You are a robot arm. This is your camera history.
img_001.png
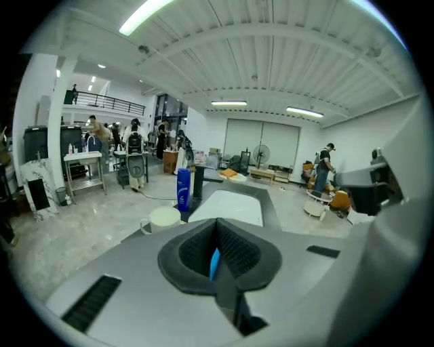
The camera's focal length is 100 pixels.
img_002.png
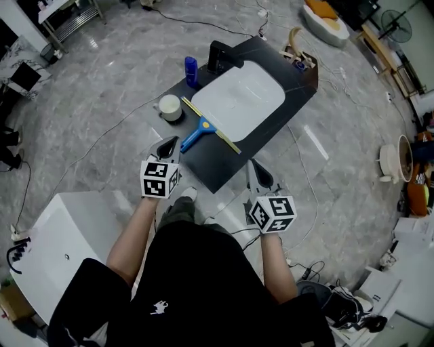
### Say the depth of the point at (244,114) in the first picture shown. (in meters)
Around 4.38 m

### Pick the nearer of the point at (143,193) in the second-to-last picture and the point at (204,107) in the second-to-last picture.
The point at (143,193) in the second-to-last picture

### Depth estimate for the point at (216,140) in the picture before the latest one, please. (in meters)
Around 5.00 m

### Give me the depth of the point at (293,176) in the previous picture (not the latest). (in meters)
Around 4.07 m

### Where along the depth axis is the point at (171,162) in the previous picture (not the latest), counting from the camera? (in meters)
Around 3.09 m

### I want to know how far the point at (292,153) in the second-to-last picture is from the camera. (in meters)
Around 3.99 m

